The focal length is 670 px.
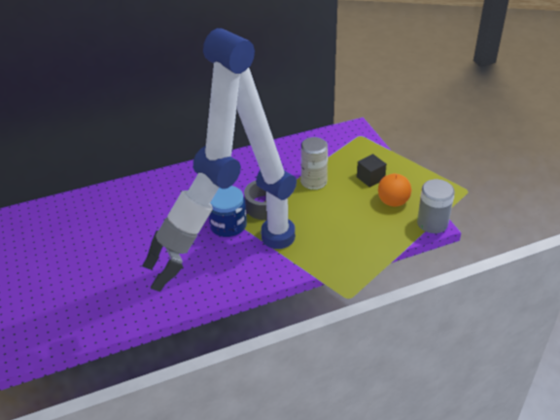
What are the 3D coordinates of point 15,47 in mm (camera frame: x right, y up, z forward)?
(-646, 398, 1645)

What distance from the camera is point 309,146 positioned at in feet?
5.32

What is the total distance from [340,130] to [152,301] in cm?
74.5

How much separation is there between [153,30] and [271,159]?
2.028ft

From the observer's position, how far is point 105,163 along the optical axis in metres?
1.96

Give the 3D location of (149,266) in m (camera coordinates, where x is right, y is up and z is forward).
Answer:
(-0.252, -0.110, 1.311)

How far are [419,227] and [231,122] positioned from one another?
600 mm

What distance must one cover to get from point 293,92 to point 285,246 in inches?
26.45

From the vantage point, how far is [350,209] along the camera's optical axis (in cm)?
163.2

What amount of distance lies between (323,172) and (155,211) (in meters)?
0.42

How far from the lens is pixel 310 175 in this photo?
1.65m

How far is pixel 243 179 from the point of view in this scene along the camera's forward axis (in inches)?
68.02

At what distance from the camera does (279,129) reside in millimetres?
2114

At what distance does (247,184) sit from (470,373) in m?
0.71

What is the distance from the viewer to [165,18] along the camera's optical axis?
1.74m

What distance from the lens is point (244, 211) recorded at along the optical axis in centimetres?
155.4

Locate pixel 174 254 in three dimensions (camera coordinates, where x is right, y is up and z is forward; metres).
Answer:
(-0.192, -0.080, 1.232)

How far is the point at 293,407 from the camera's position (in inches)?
45.49
